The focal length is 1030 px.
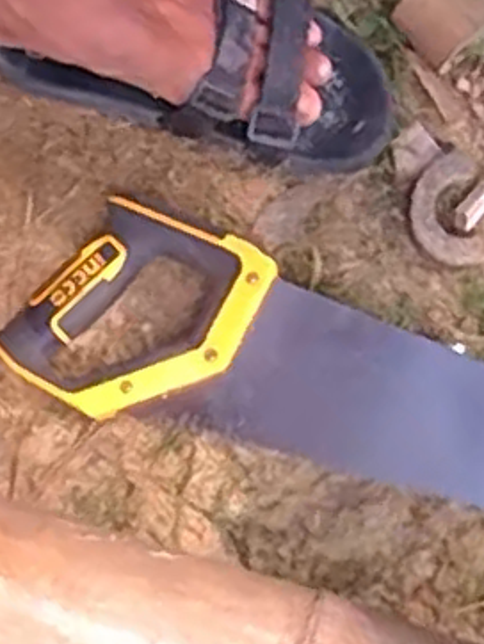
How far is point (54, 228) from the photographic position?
0.69 m

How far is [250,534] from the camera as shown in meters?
0.62

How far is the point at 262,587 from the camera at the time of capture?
0.50 meters

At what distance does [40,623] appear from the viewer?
477mm

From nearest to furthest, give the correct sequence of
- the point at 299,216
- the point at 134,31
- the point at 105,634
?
the point at 105,634, the point at 134,31, the point at 299,216

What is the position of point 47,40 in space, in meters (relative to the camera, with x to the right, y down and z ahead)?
(-0.114, -0.165, 0.592)

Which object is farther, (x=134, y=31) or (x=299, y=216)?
(x=299, y=216)

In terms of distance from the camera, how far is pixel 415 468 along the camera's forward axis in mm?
600

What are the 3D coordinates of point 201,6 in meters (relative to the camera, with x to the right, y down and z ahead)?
(-0.026, -0.205, 0.659)

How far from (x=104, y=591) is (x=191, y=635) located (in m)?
0.04

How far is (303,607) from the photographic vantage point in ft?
1.62

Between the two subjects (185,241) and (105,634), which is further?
(185,241)

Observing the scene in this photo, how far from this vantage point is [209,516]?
621 millimetres

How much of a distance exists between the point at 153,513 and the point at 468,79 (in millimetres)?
353

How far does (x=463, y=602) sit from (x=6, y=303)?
34.4cm

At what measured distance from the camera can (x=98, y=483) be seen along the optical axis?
2.116ft

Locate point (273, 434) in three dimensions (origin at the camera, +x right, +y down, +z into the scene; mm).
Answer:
(18, 67, 613)

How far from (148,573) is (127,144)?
0.32 meters

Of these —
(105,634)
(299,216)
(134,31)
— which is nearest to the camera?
(105,634)

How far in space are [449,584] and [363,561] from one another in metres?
0.05

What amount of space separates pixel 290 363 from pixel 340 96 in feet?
0.60

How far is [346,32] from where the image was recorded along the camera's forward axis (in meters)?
0.68
